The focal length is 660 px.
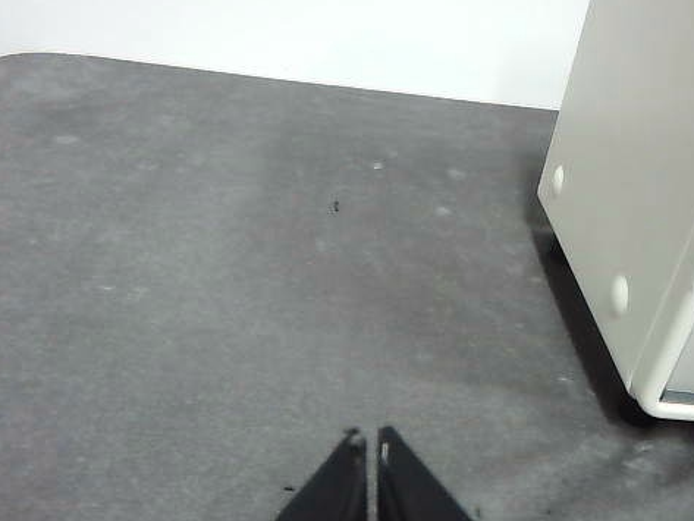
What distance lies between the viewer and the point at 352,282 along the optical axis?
38.5cm

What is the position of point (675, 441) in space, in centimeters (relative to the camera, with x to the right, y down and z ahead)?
(14.8, 8.1, 29.2)

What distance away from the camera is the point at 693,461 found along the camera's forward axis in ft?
0.925

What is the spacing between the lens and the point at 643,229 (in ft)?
0.910

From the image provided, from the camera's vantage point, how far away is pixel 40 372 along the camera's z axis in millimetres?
302

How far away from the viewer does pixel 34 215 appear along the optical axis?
1.381ft

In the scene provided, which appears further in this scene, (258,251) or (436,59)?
(436,59)

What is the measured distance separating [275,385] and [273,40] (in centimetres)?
47.2

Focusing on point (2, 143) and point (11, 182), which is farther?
point (2, 143)

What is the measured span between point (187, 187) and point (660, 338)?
0.330 m

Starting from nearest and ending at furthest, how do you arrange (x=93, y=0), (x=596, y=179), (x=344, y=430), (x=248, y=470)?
1. (x=248, y=470)
2. (x=344, y=430)
3. (x=596, y=179)
4. (x=93, y=0)

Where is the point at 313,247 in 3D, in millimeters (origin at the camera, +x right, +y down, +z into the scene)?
(-21, -8, 416)

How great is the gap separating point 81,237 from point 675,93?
1.064ft

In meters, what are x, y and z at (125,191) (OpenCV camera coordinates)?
(-0.149, -0.046, 0.458)

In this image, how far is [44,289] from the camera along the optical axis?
1.167 feet

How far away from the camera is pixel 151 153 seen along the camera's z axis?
20.29 inches

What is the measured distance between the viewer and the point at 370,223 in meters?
0.450

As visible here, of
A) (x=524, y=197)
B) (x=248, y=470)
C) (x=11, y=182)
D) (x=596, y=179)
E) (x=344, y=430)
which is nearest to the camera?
(x=248, y=470)

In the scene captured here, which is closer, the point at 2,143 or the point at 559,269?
the point at 559,269

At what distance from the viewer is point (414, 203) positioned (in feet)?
1.584

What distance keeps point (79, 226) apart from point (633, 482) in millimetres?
335

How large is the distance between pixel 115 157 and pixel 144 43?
0.238m

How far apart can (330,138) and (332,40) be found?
158 millimetres
